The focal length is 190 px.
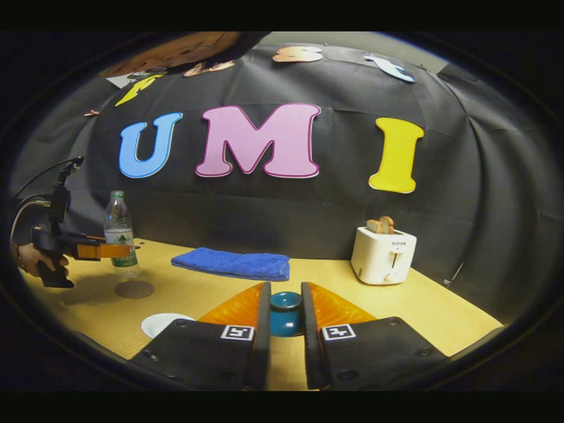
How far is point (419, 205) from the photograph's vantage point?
53.1cm

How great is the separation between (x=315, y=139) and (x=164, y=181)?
1.846 ft

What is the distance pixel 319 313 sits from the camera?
0.295ft

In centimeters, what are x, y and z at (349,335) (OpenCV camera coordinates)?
(2.9, 6.0, 6.0)

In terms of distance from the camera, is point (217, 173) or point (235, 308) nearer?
point (235, 308)

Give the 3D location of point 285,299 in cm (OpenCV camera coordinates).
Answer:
(0.2, 7.0, 11.8)

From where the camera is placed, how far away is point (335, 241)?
627 mm

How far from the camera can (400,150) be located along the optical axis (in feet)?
1.675

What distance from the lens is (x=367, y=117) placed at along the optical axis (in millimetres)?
520

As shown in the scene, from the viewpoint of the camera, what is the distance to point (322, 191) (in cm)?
58.8

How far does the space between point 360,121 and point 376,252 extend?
47.7 centimetres

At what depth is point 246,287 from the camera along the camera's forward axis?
0.419 metres

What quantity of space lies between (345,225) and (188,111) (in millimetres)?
761

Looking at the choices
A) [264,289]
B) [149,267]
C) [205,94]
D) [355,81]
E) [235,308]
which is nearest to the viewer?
[235,308]

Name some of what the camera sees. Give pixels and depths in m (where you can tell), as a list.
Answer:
- bottle (119, 227)
- teal lid (286, 316): 0.105 m
- wooden table (424, 305): 0.271 m
- folded blue cloth (232, 263): 0.537 m
- round brown coaster (134, 289): 0.294 m
- white toaster (383, 254): 0.388 m

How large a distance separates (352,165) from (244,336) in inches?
23.61

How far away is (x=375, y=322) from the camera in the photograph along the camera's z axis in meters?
0.066
